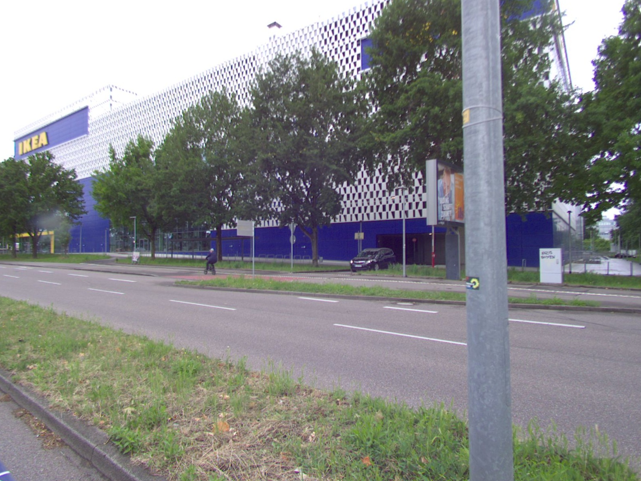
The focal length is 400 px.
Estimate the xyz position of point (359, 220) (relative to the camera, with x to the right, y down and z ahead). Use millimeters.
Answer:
(4151, -2168, 44639)

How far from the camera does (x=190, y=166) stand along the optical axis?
114 ft

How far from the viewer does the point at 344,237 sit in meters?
45.7

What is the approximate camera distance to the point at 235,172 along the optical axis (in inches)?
1294

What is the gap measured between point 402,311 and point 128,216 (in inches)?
1537

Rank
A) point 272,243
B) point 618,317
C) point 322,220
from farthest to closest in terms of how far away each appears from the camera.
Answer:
point 272,243 > point 322,220 > point 618,317

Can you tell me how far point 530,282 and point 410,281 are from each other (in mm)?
4943

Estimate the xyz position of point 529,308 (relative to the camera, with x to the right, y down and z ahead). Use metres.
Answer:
(5.85, 1.86, 11.85)

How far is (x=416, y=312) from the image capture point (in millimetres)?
10549

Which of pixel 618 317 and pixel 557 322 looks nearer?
pixel 557 322

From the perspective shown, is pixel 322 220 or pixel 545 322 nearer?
pixel 545 322

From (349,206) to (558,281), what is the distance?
29.1m

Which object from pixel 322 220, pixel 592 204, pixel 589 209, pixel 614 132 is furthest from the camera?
pixel 322 220

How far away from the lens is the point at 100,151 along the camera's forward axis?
75.9 m

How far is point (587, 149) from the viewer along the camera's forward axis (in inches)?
838

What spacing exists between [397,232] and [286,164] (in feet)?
52.8

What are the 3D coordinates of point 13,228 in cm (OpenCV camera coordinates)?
(-4848, -183, 5992)

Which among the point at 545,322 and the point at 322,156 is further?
the point at 322,156

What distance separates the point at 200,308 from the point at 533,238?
33.0 metres

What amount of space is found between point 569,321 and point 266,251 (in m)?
44.4

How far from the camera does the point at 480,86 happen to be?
6.47ft

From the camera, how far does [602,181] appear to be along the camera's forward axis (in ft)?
77.5

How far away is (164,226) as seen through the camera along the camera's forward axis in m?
46.9
